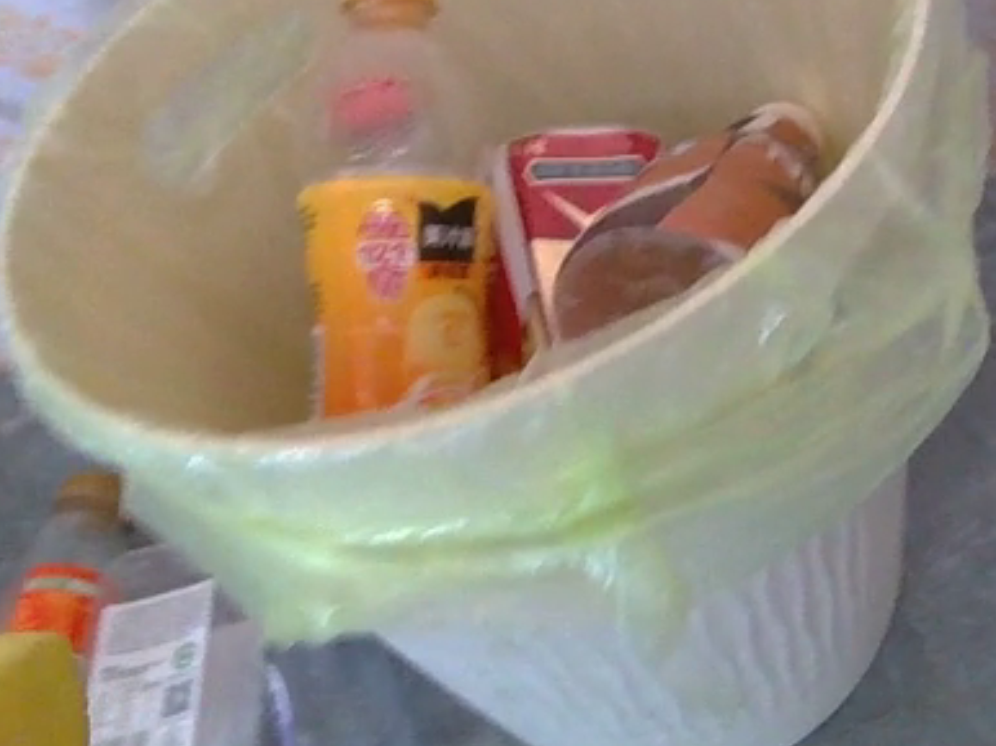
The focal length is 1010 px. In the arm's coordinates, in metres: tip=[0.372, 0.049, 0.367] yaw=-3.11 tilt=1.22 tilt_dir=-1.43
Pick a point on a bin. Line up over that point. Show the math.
Bin: at (633, 548)
Going straight down, the gripper lands: below the image
Gap right in the image ≈ -0.019 m
Gap up in the image ≈ 0.069 m
Image right, in the arm's axes = (cos(yaw), sin(yaw)) = (cos(-3.11), sin(-3.11)) = (-1.000, -0.032)
Image up, in the arm's axes = (-sin(yaw), cos(yaw)) = (0.032, -1.000)
Move = gap right × image right + gap up × image up = -0.019 × (-1.000, -0.032) + 0.069 × (0.032, -1.000) = (0.021, -0.068) m
Target = tip + move = (0.372, 0.049) + (0.021, -0.068) = (0.393, -0.019) m
Distance to move = √(0.021² + (-0.068)²) = 0.071 m
Lined up before moving (within 0.02 m)? 0.071 ≥ 0.02, so no
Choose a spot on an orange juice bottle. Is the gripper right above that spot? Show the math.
Orange juice bottle: at (398, 225)
Going straight down, the gripper lands: below the image
Gap right in the image ≈ -0.087 m
Gap up in the image ≈ 0.187 m
Image right, in the arm's axes = (cos(yaw), sin(yaw)) = (cos(-3.11), sin(-3.11)) = (-1.000, -0.032)
Image up, in the arm's axes = (-sin(yaw), cos(yaw)) = (0.032, -1.000)
Move = gap right × image right + gap up × image up = -0.087 × (-1.000, -0.032) + 0.187 × (0.032, -1.000) = (0.093, -0.184) m
Target = tip + move = (0.372, 0.049) + (0.093, -0.184) = (0.465, -0.135) m
Distance to move = √(0.093² + (-0.184)²) = 0.206 m
Lined up (within 0.02 m)? 0.206 ≥ 0.02, so no
